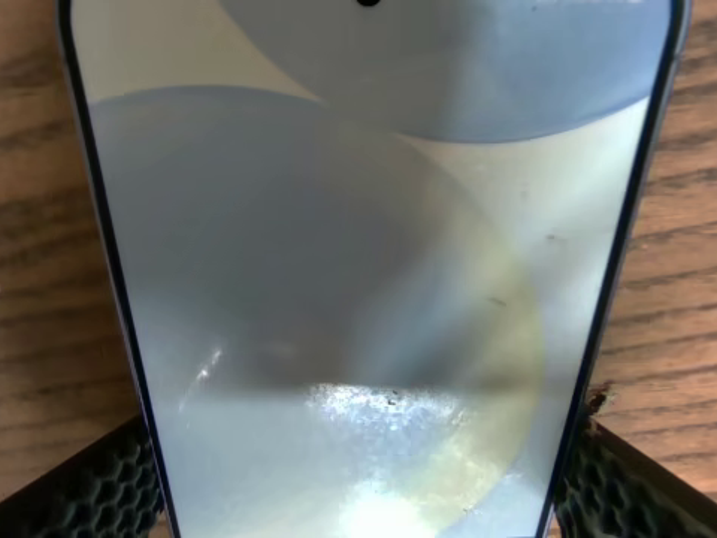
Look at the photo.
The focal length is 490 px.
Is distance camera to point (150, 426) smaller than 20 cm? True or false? true
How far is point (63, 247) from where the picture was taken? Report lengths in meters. That's 0.077 m.
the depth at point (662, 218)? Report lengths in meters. Roughly 0.078 m.
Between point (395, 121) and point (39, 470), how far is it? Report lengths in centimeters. About 10.1 cm.
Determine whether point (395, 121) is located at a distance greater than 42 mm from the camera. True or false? true
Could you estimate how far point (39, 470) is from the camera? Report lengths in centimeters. 9.8 cm or so.
